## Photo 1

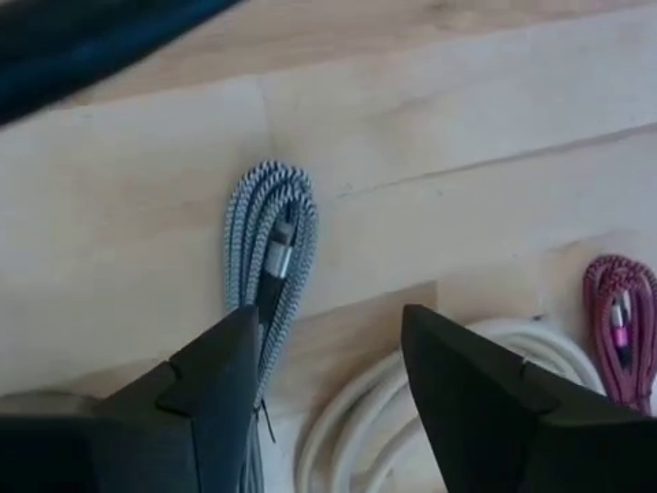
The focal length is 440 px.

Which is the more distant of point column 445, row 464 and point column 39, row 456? Point column 445, row 464.
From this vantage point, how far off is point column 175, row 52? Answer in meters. Approximately 0.125 m.
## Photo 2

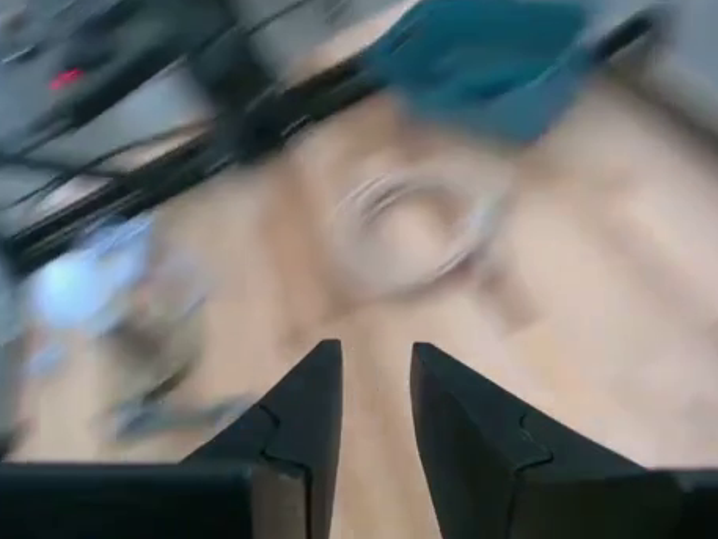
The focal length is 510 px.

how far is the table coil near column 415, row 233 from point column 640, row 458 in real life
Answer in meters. Approximately 0.259 m.
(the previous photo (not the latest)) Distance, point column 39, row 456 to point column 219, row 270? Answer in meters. Approximately 0.119 m.
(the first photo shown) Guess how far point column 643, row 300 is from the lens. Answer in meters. Approximately 0.202 m.
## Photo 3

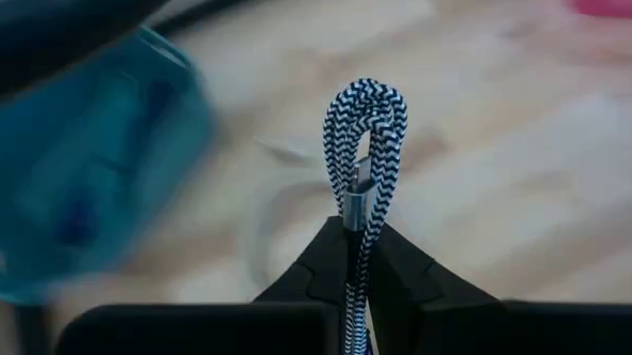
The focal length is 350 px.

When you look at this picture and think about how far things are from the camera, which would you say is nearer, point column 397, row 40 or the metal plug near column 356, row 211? The metal plug near column 356, row 211.
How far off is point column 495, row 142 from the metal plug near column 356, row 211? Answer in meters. Approximately 0.260 m.
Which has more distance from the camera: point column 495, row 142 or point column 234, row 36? Point column 234, row 36.
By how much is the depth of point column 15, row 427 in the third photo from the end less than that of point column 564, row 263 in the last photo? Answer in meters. 0.240 m.
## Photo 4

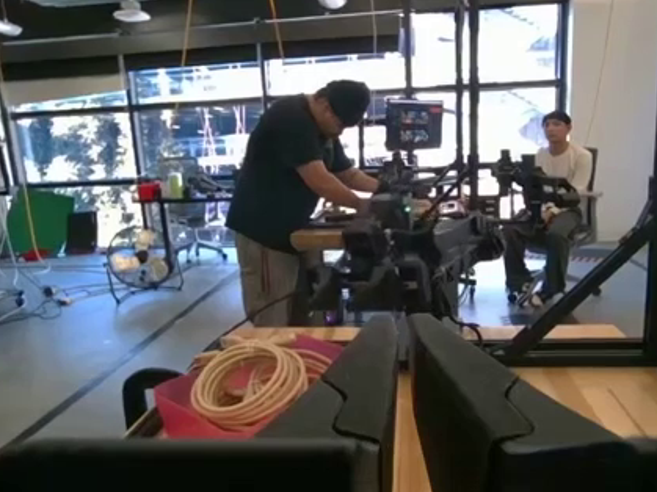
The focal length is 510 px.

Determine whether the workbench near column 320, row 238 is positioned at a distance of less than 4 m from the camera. Yes.
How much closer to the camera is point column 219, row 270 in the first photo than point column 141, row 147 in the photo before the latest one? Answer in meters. 0.157 m.
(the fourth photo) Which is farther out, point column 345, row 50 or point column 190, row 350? Point column 345, row 50.
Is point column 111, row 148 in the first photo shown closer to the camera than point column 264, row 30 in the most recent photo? Yes.
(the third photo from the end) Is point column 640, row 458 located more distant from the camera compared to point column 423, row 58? No.
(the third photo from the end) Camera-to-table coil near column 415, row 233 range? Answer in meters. Approximately 0.499 m.
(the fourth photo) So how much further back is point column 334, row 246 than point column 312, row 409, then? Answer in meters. Approximately 2.076 m.
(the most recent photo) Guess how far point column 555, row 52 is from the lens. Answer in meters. Approximately 4.509 m.
